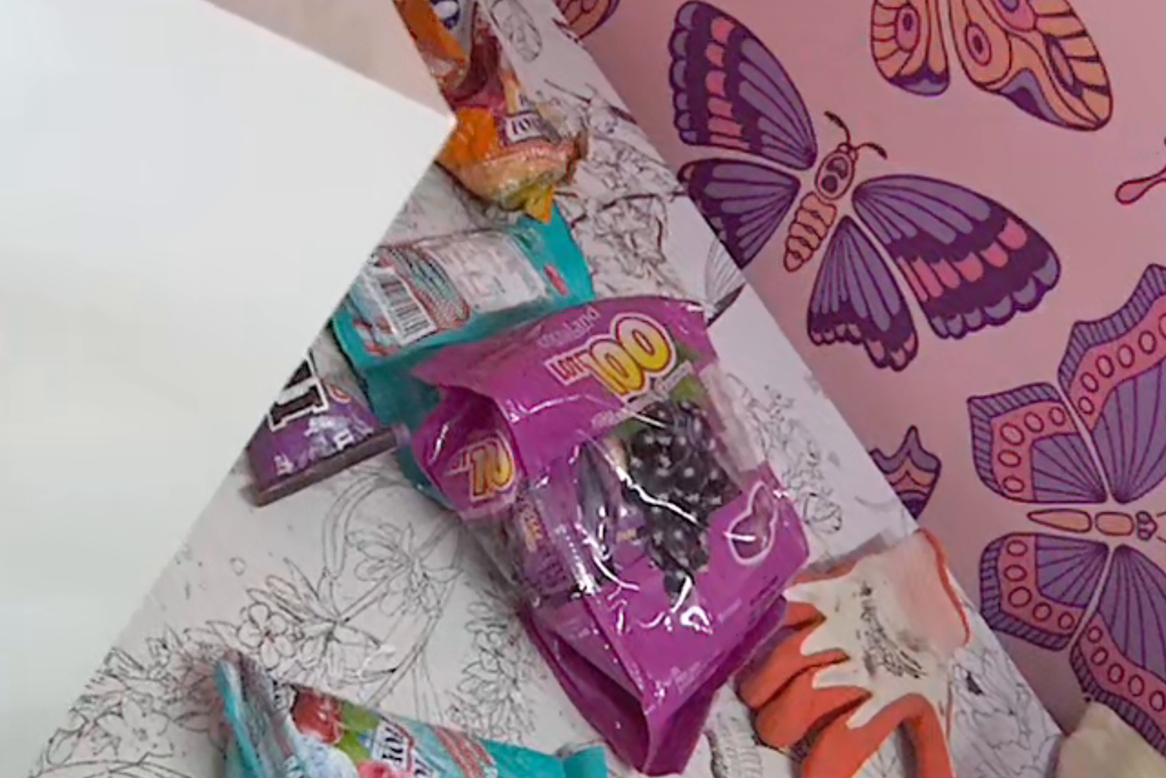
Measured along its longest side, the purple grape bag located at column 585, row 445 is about 15.8 cm.
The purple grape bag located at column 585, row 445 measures 11.2 cm across.
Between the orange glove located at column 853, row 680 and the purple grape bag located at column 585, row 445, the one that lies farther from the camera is the orange glove.
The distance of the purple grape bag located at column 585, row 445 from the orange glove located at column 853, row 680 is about 20.3 cm.
